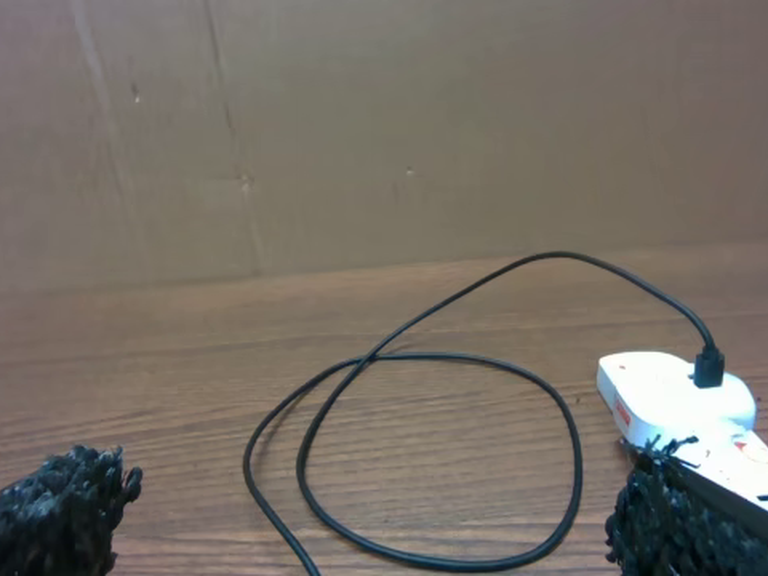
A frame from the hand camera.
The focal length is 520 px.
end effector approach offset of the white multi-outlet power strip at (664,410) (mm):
164
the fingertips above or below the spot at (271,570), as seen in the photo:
above
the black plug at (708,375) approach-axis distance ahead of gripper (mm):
174
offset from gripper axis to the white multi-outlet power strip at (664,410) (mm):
160 to the right and 113 down
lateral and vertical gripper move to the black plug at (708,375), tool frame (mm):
186 to the right and 96 down
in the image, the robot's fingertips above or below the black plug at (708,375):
below
